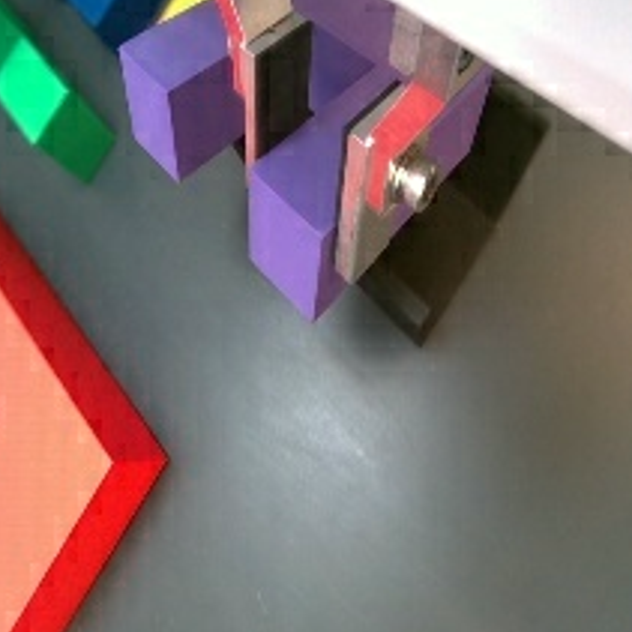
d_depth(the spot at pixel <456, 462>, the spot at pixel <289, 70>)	7.8 cm
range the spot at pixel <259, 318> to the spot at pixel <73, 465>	10.5 cm
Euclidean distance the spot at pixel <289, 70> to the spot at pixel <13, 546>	19.8 cm
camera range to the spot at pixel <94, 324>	27.5 cm
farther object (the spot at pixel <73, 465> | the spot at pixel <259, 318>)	The spot at pixel <259, 318>
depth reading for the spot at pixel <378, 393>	23.6 cm
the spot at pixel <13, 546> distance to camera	20.6 cm
